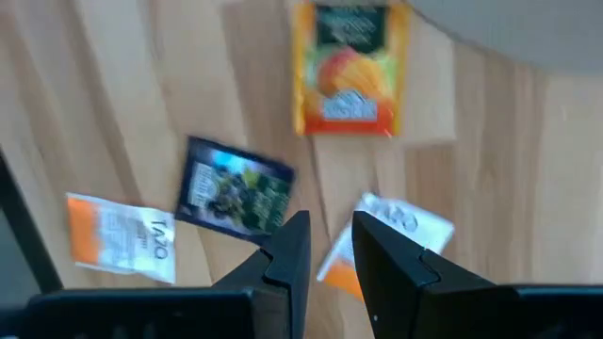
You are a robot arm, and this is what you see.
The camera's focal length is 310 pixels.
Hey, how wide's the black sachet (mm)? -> 75
